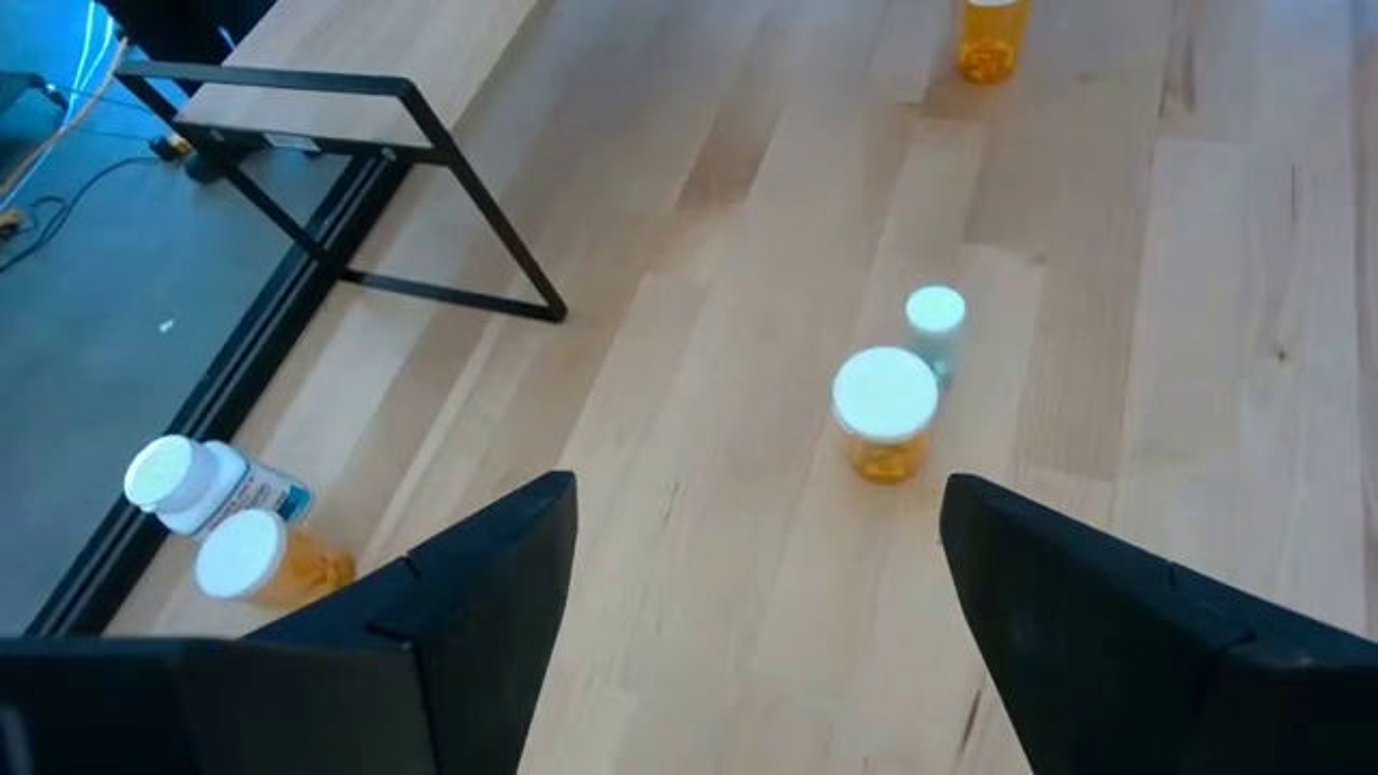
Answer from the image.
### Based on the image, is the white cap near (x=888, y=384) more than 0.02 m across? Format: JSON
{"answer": true}

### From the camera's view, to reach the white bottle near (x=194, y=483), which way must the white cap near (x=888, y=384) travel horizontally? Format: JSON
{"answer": "left"}

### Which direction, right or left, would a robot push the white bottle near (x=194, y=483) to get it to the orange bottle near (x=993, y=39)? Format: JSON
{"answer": "right"}

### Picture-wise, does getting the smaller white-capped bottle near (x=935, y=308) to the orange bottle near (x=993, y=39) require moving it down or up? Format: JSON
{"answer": "up"}

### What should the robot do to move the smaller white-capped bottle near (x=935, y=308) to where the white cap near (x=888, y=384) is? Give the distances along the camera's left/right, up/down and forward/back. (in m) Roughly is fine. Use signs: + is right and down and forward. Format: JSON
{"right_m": -0.03, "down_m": 0.04, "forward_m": -0.02}

